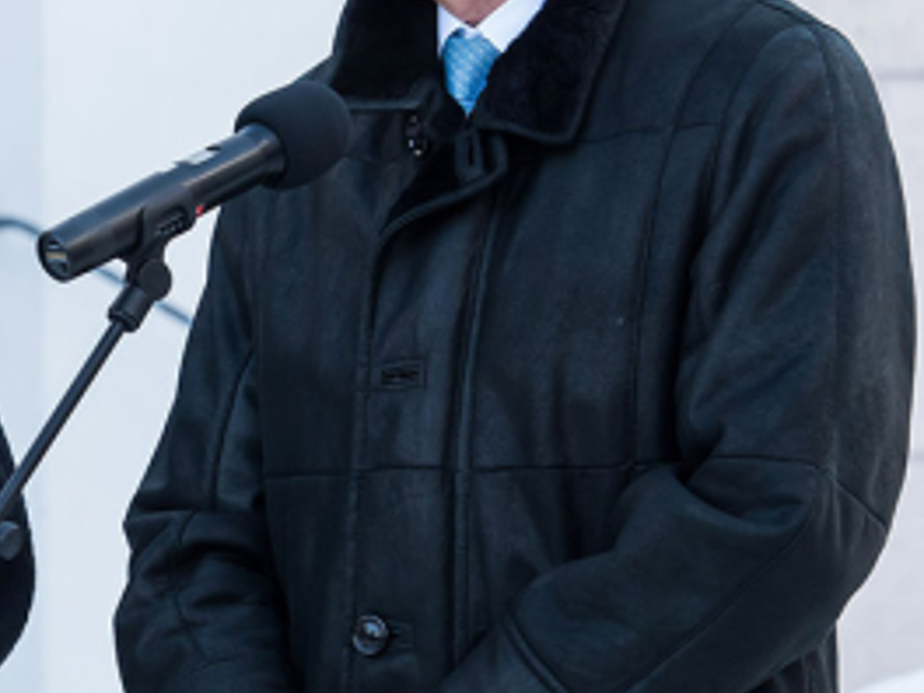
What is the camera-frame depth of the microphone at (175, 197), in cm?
554.7
